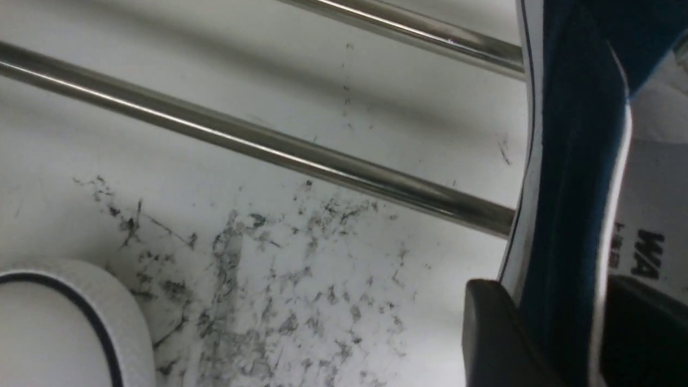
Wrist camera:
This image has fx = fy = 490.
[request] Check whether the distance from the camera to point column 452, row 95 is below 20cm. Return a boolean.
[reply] False
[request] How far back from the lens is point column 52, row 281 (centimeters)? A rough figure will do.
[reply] 18cm
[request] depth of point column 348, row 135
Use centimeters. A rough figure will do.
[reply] 25cm
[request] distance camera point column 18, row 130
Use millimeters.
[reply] 248mm
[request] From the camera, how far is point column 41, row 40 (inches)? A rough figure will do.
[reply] 10in
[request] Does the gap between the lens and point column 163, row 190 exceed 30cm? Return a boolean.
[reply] False
